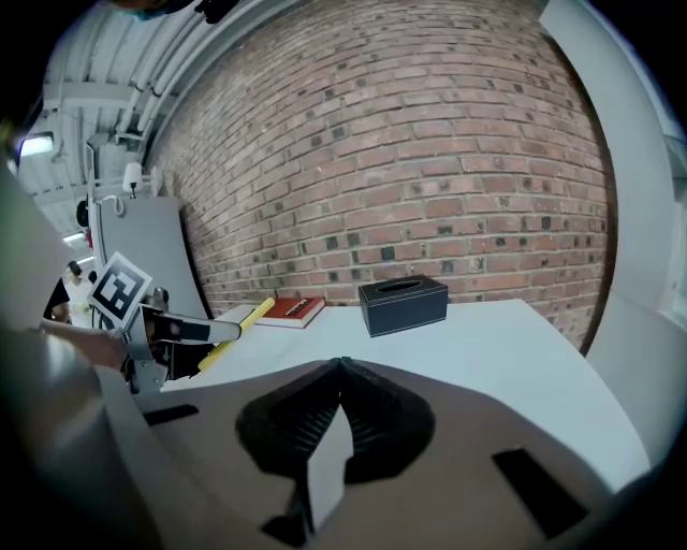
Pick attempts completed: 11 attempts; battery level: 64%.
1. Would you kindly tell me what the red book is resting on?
The white tabletop.
2. Tell me the distance from the camera to point (399, 341). A rough figure will do.
340 millimeters
3. does point (220, 227) sit further than 280 millimeters away from the lens
Yes or no?
Yes
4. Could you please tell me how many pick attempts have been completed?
11 pick attempts have been completed.
5. Determine whether the spot near (257, 314) or point (304, 304) is closer to the camera.
The spot near (257, 314)
6. From the camera's point of view, is point (318, 372) more than 40 millimeters away? Yes or no?
Yes
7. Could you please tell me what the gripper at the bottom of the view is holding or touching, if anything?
It appears to be holding a thin, flat white piece between its black fingers.
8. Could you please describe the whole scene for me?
A wide-angle camera looks over a white table set against a brick wall, with a black tissue-style box, a red book and a yellow stick-like object on or above it. A black-fingered gripper is in the foreground, and another device with a black-and-white square marker is on the left. Behind it on the left is an indoor space with a white ceiling and exposed pipes.
